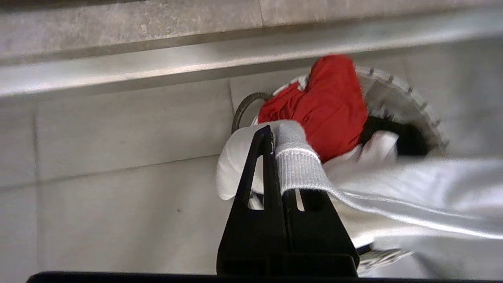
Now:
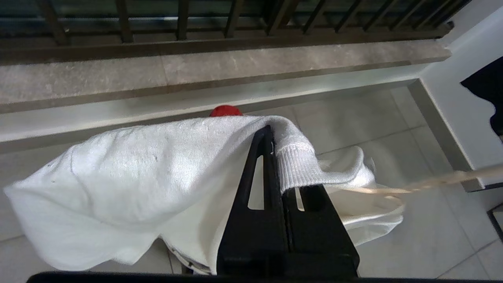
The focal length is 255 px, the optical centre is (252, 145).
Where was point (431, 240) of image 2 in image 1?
out of view
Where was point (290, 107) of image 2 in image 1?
[402, 59]
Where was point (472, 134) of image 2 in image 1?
out of view
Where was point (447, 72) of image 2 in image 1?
out of view
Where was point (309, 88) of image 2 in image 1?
[435, 33]
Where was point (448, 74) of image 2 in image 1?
out of view
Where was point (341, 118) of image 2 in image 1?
[471, 77]
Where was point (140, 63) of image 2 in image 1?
out of view
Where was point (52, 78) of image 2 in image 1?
[147, 17]
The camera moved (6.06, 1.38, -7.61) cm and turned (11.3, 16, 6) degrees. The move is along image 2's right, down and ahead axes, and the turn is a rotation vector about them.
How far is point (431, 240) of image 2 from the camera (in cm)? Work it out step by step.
Same point in image 1: out of view, so can't triangulate
Depth by eye ≈ 105.6 cm
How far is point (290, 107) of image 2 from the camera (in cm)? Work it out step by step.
Same point in image 1: (402, 59)
Lens distortion: small
With the camera's turn undone = (402, 59) rotated by (-11.3, -16, -6) degrees = (308, 109)
Disparity in x = 308 - 290 = 18 px
Pixels from centre = 308 - 252 = 56 px
Depth = (focal length · move right - pixels from centre · move ahead) / disparity = (255 · 6.06 - 56 · (-7.61)) / 18 = (1545.3 - (-426.16)) / 18 = 1971.46 / 18 = 109.5 cm
